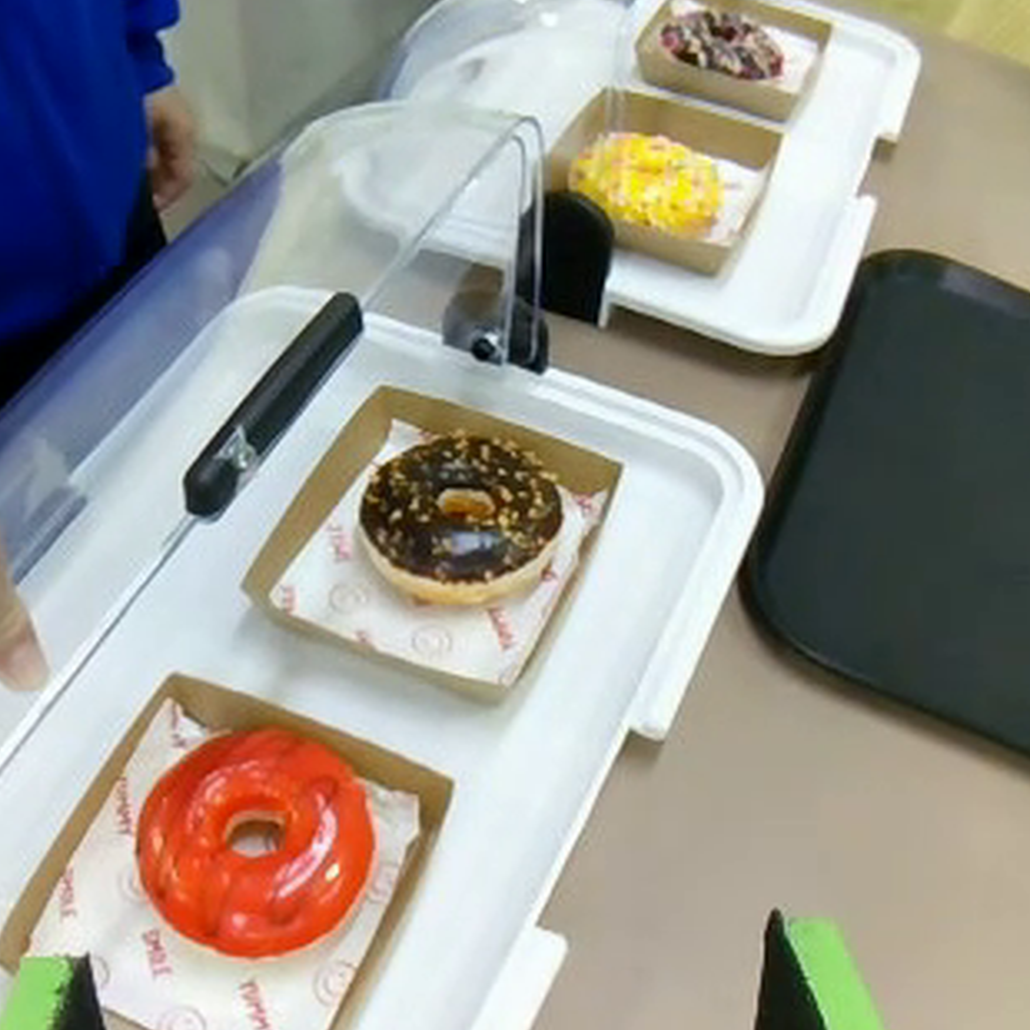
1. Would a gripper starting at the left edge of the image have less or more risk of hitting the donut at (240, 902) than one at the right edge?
More
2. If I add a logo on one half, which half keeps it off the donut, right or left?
Right
